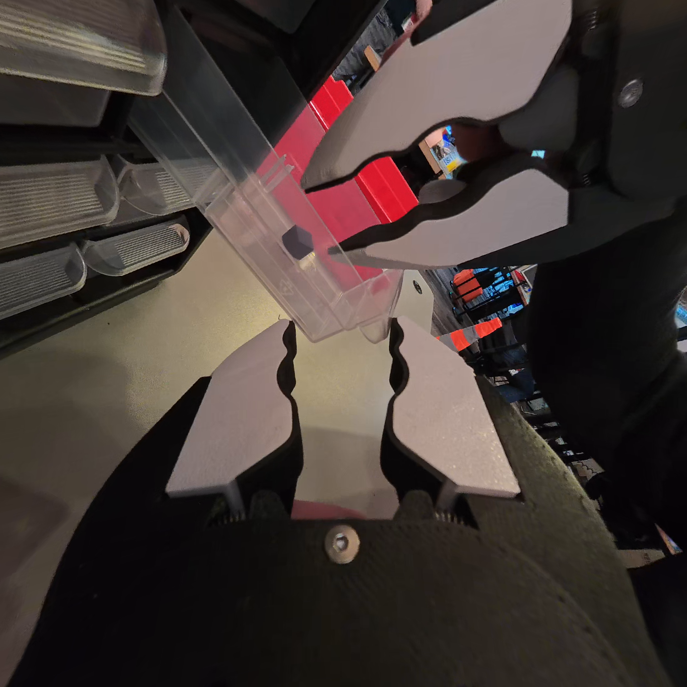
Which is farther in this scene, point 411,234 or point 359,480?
point 359,480

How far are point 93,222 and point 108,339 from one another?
0.318ft

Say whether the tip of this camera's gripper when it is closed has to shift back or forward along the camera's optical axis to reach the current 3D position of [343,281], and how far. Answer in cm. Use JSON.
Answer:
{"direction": "back", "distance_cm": 3.7}

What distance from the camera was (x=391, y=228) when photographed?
0.12 metres

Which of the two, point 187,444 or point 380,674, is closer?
point 380,674

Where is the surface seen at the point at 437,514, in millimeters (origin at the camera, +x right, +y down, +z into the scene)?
(21, 39, 65)

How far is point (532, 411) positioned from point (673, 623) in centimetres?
330.3

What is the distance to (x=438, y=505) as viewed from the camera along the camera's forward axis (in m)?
0.06

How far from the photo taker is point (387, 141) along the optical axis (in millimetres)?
98

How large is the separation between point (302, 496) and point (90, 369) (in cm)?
15.9

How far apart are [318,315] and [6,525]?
0.15 m

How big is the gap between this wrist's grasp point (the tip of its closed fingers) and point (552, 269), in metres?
0.19

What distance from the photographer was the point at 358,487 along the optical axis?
264 millimetres

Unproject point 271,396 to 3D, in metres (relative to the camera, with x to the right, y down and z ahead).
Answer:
(-0.021, 0.015, 0.083)

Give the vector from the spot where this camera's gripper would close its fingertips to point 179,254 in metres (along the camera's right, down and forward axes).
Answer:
(-0.106, -0.047, 0.043)

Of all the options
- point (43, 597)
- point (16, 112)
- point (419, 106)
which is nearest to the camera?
point (16, 112)

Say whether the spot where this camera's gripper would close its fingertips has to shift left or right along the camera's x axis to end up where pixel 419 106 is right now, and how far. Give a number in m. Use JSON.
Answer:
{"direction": "right", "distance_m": 0.024}

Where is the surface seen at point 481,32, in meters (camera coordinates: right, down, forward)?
(0.038, -0.087, 0.080)

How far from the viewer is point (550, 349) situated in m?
0.27

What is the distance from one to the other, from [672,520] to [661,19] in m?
0.38

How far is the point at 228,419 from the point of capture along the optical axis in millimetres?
76

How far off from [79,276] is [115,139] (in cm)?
6.2

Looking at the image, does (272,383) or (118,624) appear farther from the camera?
(272,383)

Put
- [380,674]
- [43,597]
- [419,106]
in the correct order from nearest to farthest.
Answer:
1. [380,674]
2. [419,106]
3. [43,597]

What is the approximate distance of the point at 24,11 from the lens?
50mm

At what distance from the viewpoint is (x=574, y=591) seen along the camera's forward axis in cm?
4.7

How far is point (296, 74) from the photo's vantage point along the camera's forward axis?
4.59 inches
